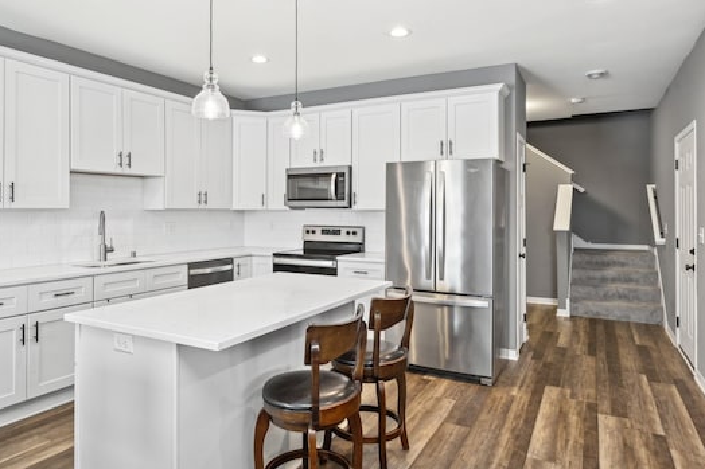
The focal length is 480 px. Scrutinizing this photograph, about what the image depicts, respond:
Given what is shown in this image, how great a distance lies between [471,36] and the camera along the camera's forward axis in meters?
3.62

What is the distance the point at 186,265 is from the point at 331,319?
1980mm

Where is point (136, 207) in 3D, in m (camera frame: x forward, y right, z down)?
(4.43, -2.04, -0.26)

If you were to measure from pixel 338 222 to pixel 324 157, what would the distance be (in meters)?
0.76

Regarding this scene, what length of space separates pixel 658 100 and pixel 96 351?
6.69 m

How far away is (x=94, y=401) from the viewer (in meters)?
1.99

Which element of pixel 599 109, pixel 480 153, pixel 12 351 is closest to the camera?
pixel 12 351

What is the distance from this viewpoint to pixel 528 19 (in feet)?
10.9

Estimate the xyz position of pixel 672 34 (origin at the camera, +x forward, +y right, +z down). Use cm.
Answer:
(368, 244, -154)

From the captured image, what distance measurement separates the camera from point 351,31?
11.5 ft

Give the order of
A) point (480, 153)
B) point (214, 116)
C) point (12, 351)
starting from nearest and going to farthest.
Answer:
point (214, 116) < point (12, 351) < point (480, 153)

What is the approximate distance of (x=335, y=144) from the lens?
189 inches

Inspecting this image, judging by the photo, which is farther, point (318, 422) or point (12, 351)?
point (12, 351)

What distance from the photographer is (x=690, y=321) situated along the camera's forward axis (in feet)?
13.8

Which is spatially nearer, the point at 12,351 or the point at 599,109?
the point at 12,351

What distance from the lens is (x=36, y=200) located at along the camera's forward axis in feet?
10.9

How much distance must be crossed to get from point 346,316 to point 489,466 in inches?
43.4

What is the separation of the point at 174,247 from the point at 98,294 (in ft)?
4.74

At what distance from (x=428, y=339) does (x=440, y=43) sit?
2.39 m

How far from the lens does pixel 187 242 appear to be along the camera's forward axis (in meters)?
5.02

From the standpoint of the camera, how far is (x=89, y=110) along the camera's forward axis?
12.0ft

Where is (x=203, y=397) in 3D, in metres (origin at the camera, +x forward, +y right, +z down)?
(1.89, -0.59, 0.64)
